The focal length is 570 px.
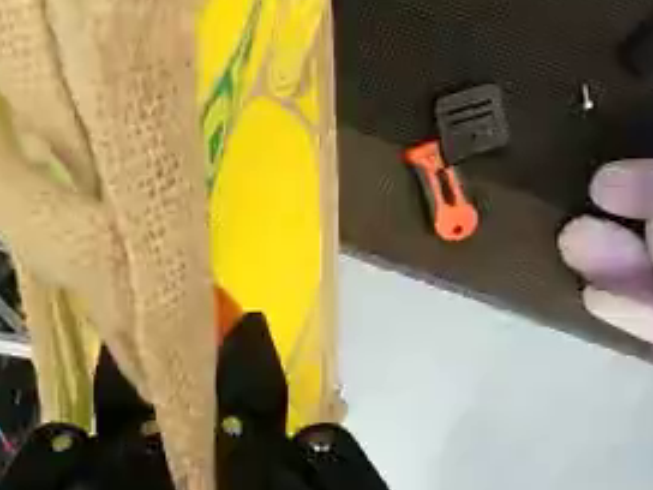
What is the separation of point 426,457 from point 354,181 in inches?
47.08

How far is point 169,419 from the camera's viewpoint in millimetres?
114

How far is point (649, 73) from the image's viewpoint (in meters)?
0.582

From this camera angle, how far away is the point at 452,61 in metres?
0.545

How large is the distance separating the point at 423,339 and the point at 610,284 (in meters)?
0.880

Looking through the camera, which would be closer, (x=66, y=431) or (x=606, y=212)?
(x=66, y=431)

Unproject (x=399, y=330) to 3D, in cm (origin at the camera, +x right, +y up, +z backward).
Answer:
(15.7, -19.4, -142.7)

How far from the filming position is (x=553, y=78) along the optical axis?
0.569 m

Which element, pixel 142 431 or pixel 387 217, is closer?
pixel 142 431

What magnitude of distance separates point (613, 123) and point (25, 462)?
599 millimetres

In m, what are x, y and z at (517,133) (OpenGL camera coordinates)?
(0.171, 0.105, -0.583)

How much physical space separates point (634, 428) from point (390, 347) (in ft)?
2.161

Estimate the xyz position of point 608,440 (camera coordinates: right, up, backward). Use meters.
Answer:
(0.668, -0.475, -1.653)

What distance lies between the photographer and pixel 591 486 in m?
1.704

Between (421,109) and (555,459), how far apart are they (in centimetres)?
135.9

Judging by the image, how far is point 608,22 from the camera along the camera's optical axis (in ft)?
1.831

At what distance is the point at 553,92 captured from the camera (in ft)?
1.884

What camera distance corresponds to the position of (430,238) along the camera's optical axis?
61.1 cm

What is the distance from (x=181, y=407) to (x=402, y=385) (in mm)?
1421

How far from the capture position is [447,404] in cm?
153.3
